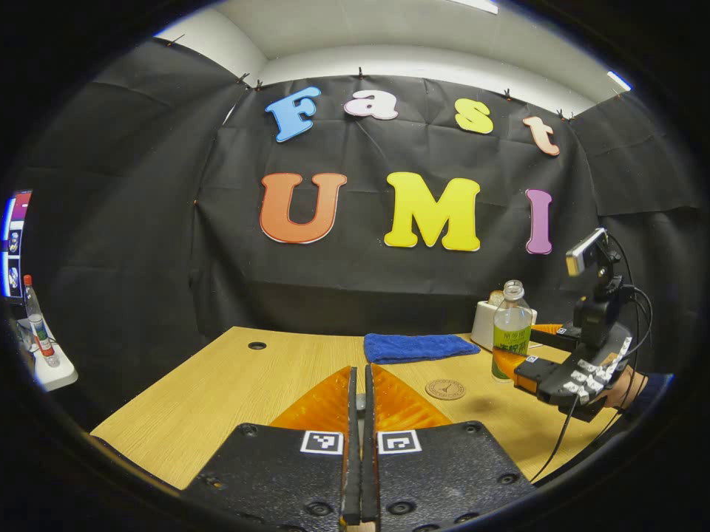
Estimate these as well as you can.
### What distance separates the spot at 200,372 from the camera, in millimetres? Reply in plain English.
Looking through the camera, the spot at 200,372 is about 385 millimeters away.

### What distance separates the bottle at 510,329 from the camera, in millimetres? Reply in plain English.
Looking through the camera, the bottle at 510,329 is about 265 millimeters away.

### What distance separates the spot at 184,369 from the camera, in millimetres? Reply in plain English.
Looking through the camera, the spot at 184,369 is about 377 millimeters away.

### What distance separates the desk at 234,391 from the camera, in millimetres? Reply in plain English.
Looking through the camera, the desk at 234,391 is about 347 millimeters away.

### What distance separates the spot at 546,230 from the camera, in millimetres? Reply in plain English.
Looking through the camera, the spot at 546,230 is about 683 millimeters away.

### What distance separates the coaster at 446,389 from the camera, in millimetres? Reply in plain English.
Looking through the camera, the coaster at 446,389 is about 397 millimeters away.

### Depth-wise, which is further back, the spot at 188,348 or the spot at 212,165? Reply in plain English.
When the spot at 188,348 and the spot at 212,165 are compared by camera distance, the farther is the spot at 212,165.

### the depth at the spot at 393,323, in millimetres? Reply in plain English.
From the lens, the spot at 393,323 is about 728 millimeters away.

